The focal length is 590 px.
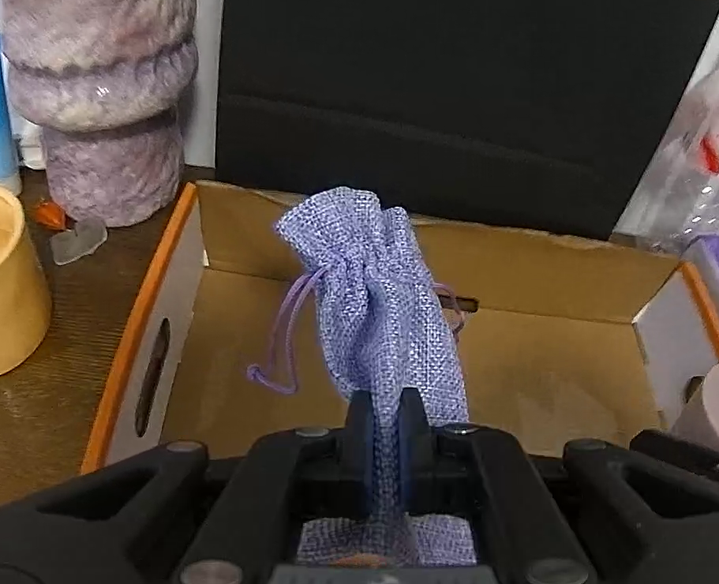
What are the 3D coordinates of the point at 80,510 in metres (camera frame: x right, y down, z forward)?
(-0.041, 0.032, 0.075)

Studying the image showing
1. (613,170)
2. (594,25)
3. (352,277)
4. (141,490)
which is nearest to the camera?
(141,490)

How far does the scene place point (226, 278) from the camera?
0.380 metres

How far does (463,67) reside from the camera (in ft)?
0.938

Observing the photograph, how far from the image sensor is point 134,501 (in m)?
0.075

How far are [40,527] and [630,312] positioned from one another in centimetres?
41.3

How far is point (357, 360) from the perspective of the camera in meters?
0.169

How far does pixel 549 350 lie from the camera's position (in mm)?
384

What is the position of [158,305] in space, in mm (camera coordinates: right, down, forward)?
(-103, 7, 290)

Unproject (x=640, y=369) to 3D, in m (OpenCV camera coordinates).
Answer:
(0.197, 0.057, 0.381)

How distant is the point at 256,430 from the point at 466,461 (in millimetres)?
234

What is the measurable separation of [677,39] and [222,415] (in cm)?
31.9

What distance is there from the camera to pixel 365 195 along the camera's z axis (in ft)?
0.638

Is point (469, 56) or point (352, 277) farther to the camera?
point (469, 56)

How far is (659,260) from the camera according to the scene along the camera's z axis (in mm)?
361

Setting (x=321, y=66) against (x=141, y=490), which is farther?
(x=321, y=66)

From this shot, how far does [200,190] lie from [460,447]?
27.2 cm

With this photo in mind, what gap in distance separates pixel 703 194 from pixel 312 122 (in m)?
0.307

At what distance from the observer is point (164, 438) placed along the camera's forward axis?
30.2 cm

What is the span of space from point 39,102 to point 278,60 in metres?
0.152

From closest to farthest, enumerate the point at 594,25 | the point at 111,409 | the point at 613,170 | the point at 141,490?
the point at 141,490
the point at 111,409
the point at 594,25
the point at 613,170

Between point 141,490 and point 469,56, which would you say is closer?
point 141,490

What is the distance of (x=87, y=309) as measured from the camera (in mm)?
352
